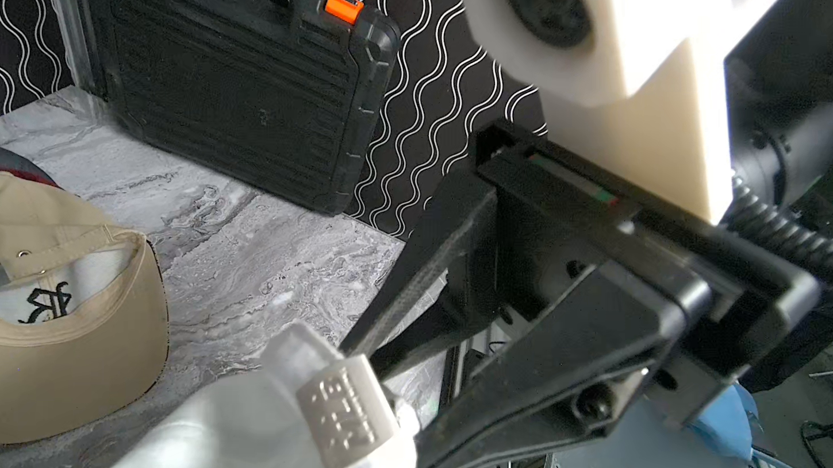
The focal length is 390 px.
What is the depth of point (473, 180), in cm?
13.3
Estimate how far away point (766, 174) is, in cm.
13.5
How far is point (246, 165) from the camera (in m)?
0.59
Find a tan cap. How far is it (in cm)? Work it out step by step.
Location: (11, 379)
Opposite edges: (0, 173), (21, 441)
Apparent size = sqrt((21 - 0)^2 + (441 - 173)^2) = 269 px
Physical size ≈ 23.0 cm
Depth = focal length * physical size / apparent size = 390 * 23.0 / 269 = 33.3 cm
